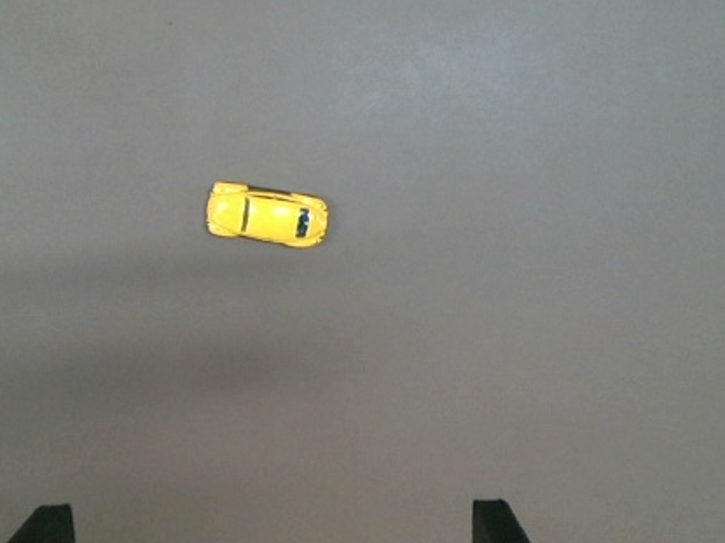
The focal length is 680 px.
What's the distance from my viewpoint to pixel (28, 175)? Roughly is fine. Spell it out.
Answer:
six hundred two millimetres
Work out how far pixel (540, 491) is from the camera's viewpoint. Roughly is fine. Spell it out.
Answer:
six hundred sixty-three millimetres
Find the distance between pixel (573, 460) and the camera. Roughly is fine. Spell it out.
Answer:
six hundred fifty-eight millimetres
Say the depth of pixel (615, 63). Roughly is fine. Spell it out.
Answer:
five hundred ninety-six millimetres
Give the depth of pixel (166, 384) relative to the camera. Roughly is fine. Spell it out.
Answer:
six hundred thirty-nine millimetres
